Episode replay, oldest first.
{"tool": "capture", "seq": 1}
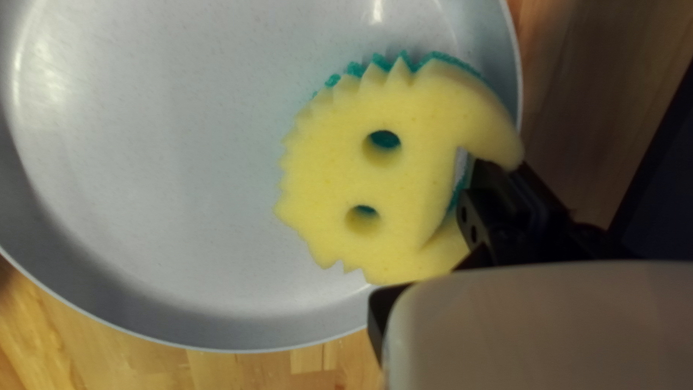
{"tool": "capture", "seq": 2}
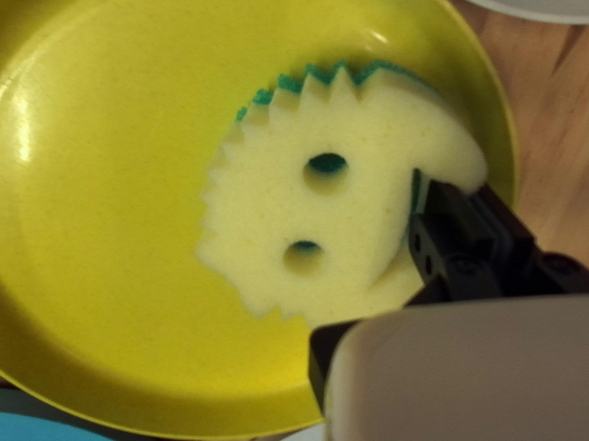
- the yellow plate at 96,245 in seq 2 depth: 20 cm
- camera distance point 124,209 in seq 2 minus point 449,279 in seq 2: 8 cm
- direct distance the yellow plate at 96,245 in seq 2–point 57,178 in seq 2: 4 cm
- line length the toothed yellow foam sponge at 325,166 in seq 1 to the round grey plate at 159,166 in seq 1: 9 cm
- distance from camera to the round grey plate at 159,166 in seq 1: 19 cm
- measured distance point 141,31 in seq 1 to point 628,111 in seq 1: 26 cm
